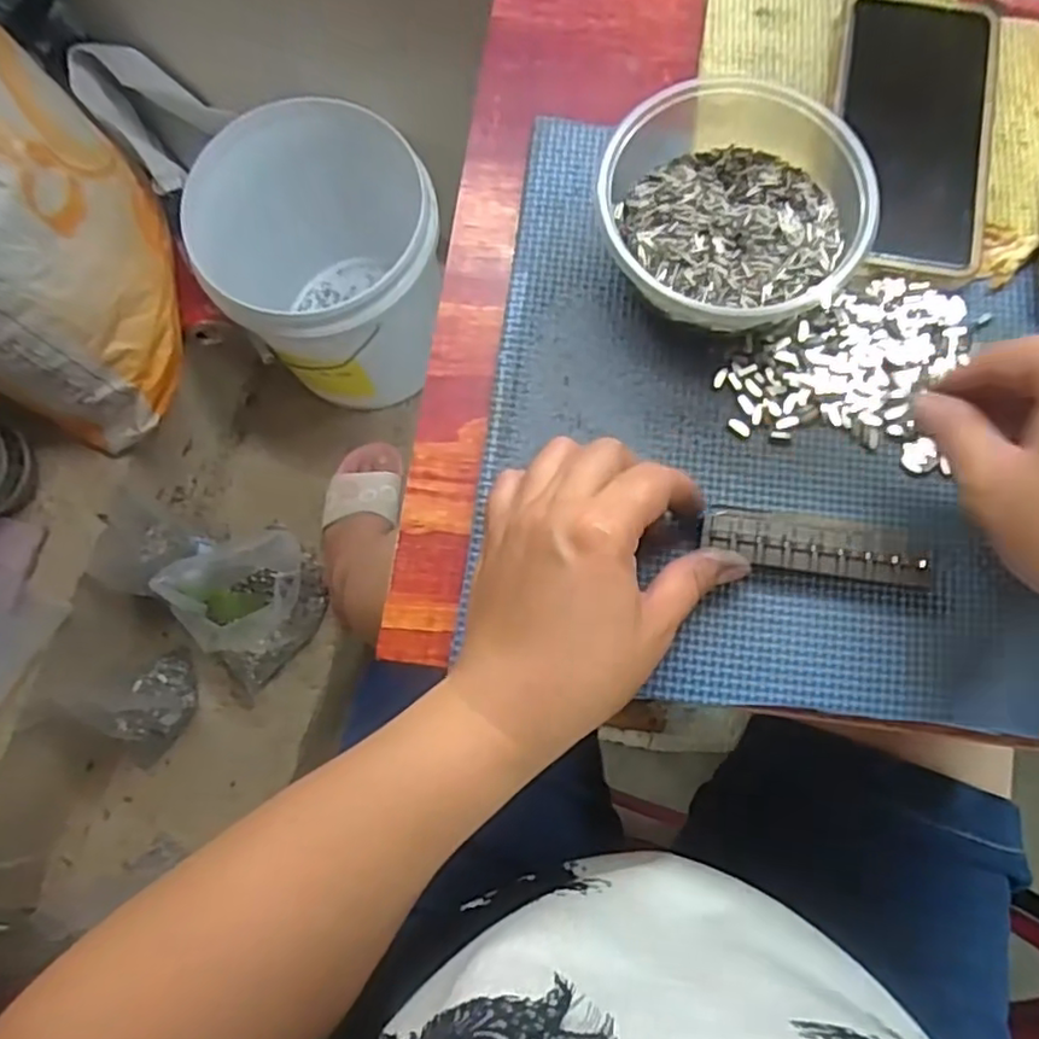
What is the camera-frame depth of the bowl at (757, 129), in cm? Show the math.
Opposite edges: (597, 205), (879, 205)
Actual size across the line of sight ≈ 12.7 cm
Size in pixels = 879 − 597 = 282 px
Focal length ≈ 740 px
Depth = focal length × actual size / size in pixels = 740 × 12.7 / 282 = 33.3 cm
